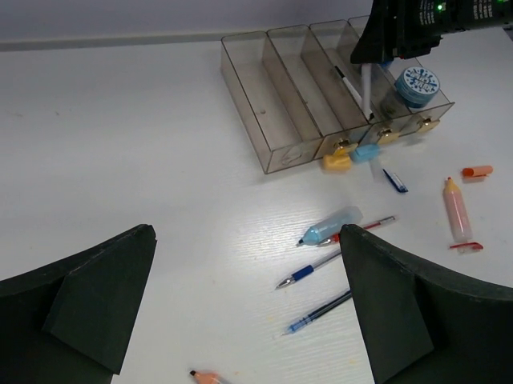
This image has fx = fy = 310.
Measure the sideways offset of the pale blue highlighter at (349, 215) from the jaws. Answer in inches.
Estimate: 5.3in right.

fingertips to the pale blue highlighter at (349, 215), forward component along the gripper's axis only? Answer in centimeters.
17.7cm ahead.

